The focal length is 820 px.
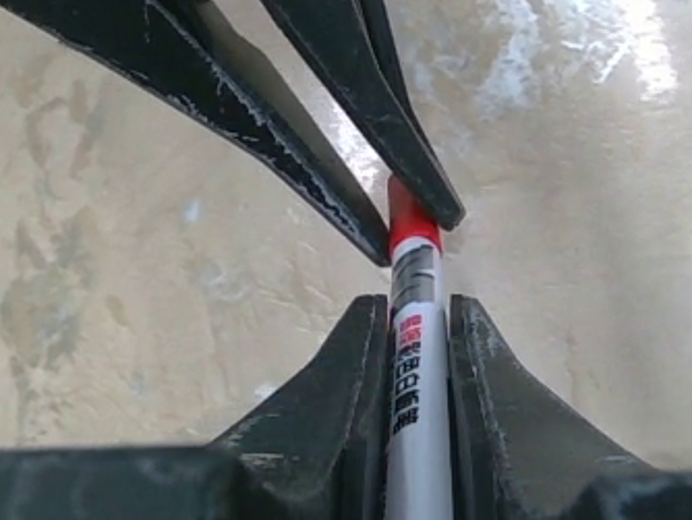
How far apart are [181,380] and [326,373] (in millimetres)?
225

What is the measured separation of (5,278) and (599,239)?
0.240m

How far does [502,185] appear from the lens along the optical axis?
0.282 meters

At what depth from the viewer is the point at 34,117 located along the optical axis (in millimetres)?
353

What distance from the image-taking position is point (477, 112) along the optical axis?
0.288m

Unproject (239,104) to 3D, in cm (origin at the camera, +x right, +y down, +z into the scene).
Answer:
(-2.0, -2.9, 15.4)

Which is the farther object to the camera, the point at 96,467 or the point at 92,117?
the point at 92,117

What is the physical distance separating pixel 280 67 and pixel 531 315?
0.133m

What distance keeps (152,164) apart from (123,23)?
196mm

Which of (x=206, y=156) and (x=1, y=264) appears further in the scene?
(x=1, y=264)

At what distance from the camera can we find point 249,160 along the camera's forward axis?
0.317 metres

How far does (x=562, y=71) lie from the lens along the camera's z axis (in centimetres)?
27.8

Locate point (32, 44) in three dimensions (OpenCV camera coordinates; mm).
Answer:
(-133, -92, 356)

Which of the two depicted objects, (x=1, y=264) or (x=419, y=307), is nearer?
(x=419, y=307)

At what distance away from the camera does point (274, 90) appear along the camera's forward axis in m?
0.174

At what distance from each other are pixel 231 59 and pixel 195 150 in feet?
0.562

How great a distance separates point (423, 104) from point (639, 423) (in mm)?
134

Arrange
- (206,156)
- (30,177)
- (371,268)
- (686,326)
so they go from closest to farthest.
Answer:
(686,326), (371,268), (206,156), (30,177)

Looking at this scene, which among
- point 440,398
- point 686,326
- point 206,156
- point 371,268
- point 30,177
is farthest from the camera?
point 30,177

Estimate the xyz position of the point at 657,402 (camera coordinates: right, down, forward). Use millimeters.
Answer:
(102, 47, 259)

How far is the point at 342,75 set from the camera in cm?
15.3

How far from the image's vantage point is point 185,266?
0.322 meters

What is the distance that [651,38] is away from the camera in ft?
0.881
